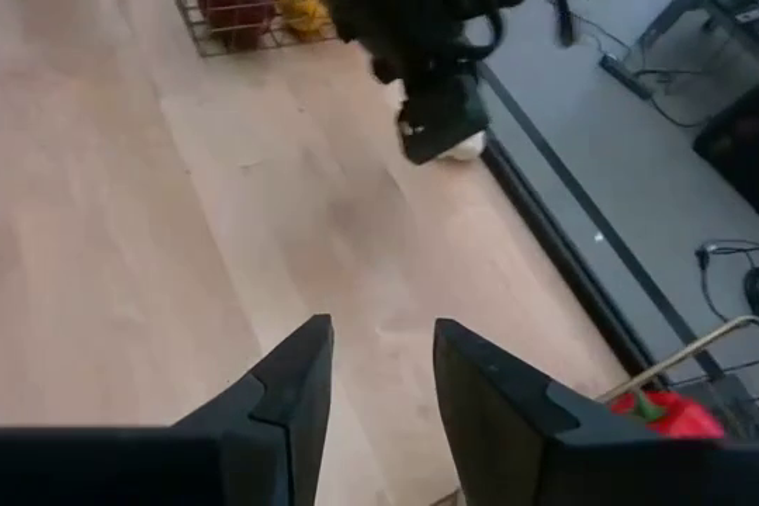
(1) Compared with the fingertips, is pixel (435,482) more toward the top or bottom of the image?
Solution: Pixel (435,482) is closer to the bottom edge than the fingertips.
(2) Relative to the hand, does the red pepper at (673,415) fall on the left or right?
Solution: Right, as far as I can tell.
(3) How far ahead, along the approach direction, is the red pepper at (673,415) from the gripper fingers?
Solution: Roughly 17.8cm.
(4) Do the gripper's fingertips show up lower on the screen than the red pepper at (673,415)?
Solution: No.
